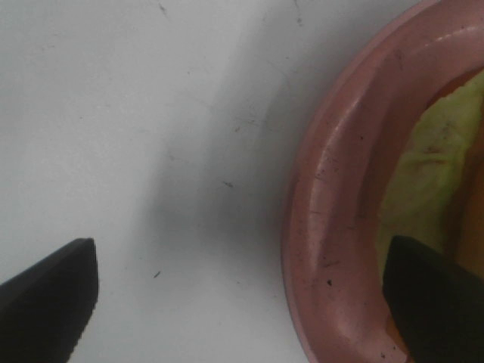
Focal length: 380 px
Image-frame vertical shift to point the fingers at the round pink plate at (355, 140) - up
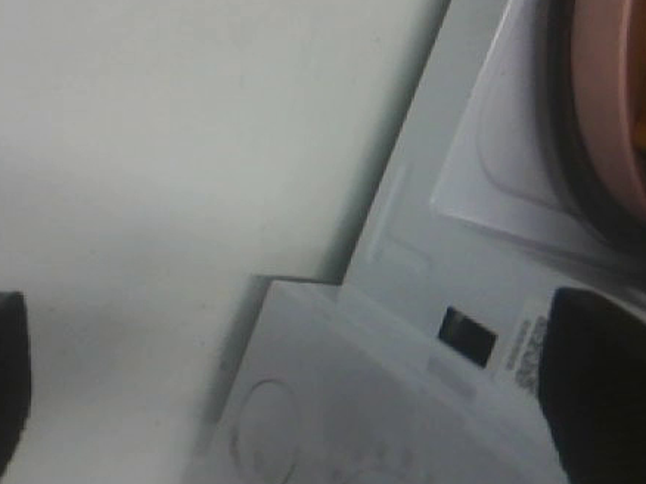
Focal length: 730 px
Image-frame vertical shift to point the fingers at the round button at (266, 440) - down
